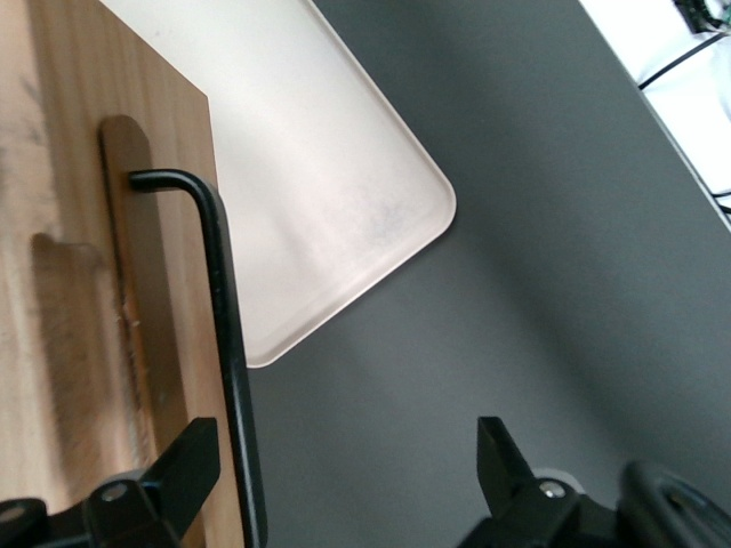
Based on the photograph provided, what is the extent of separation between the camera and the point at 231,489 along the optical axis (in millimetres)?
182

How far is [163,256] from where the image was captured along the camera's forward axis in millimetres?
175

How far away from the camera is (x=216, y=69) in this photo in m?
0.409

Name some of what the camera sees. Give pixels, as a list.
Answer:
- black wire bar handle (223, 309)

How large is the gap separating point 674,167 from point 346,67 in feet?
1.036

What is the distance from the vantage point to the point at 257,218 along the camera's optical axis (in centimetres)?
42.1

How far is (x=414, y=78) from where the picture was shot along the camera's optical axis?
1.323ft

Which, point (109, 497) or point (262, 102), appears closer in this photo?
point (109, 497)

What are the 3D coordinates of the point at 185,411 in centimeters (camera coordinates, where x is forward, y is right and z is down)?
(17.6, -7.4, 5.5)

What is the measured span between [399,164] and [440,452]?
28.5cm

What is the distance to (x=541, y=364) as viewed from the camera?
42.5cm

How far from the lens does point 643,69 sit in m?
0.402

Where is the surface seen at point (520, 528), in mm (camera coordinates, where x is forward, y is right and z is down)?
(81, 28, 47)

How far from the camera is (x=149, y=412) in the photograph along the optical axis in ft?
0.500

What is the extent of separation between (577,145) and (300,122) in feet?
0.843

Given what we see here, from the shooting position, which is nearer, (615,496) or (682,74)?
(682,74)

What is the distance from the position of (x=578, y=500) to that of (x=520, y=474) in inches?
0.57
